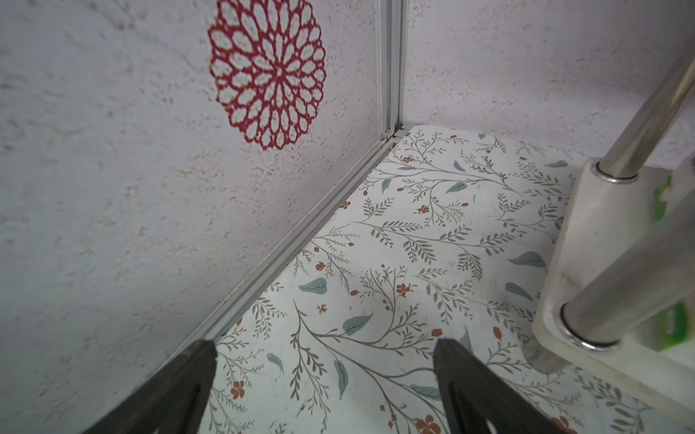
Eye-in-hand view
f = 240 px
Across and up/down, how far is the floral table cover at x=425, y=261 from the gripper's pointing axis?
Right by 10.5 centimetres, down by 7.7 centimetres
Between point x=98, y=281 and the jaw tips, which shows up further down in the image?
The jaw tips
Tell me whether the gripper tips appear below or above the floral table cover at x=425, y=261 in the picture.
Below
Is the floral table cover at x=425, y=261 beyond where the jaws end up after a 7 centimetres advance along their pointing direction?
Yes
